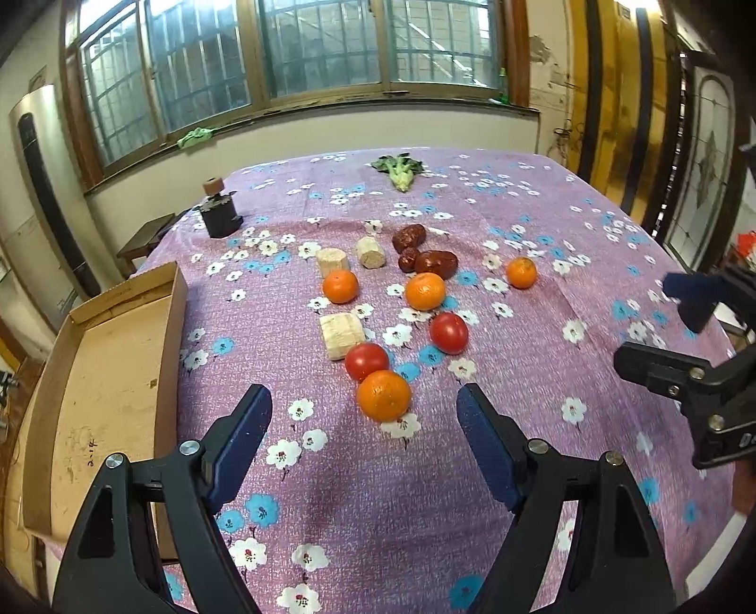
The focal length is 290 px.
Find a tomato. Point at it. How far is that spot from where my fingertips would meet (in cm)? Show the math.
Where the fingertips would meet: pixel (363, 385), depth ≈ 13.1 cm
Tomato: pixel (366, 362), depth ≈ 19.7 cm
Ahead = object depth - fingertip depth = 19.7 - 13.1 = 6.6 cm
Right of the fingertips ≈ 0.2 cm
Down from the fingertips ≈ 0.1 cm
Distance = sqrt(ahead^2 + right^2 + down^2) = sqrt(6.6^2 + 0.2^2 + 0.1^2) = 6.6 cm
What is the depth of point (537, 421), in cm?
16.9
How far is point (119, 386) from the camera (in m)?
0.20
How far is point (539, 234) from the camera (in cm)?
34.3
